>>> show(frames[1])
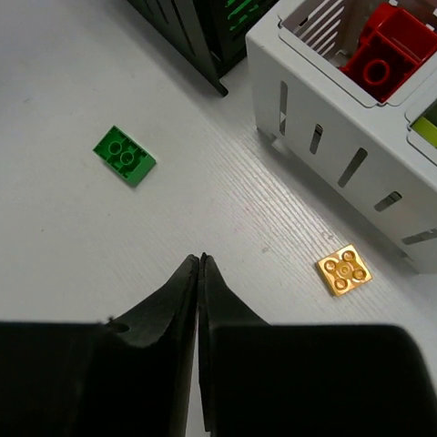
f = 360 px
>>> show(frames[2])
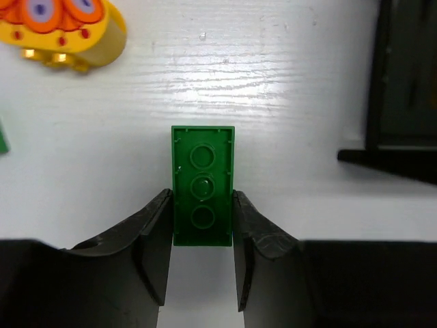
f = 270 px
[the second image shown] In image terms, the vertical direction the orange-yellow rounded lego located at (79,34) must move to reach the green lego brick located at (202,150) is down.
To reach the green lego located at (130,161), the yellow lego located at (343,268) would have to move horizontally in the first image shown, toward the left.
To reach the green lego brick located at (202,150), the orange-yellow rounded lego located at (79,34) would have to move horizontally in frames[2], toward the right.
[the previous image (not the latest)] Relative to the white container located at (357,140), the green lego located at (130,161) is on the left in the image.
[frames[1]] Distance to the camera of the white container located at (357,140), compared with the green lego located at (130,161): closer.
